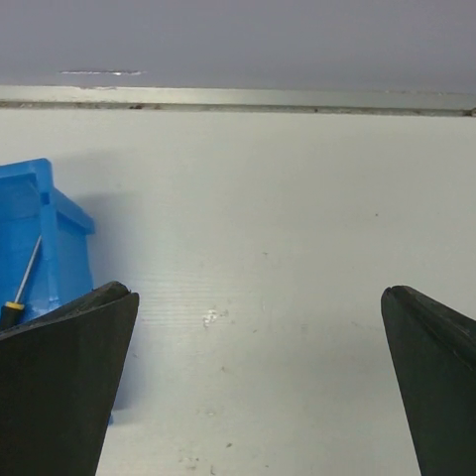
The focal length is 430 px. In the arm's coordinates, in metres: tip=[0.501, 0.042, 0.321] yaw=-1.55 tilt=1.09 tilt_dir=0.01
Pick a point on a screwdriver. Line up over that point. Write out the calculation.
Screwdriver: pixel (13, 307)
Going straight down, the gripper lands at: (252, 318)
Offset right in the picture ≈ -0.240 m
Offset up in the picture ≈ 0.009 m
Picture right, in the arm's axes = (cos(yaw), sin(yaw)) = (cos(-1.55), sin(-1.55)) = (0.021, -1.000)
Picture up, in the arm's axes = (-sin(yaw), cos(yaw)) = (1.000, 0.021)
Move = offset right · picture right + offset up · picture up = -0.240 · (0.021, -1.000) + 0.009 · (1.000, 0.021) = (0.004, 0.240) m
Goal = tip + move = (0.501, 0.042) + (0.004, 0.240) = (0.505, 0.282) m
Length of the move = √(0.004² + 0.240²) = 0.240 m
Lined up to begin with (within 0.02 m)? 0.240 ≥ 0.02, so no
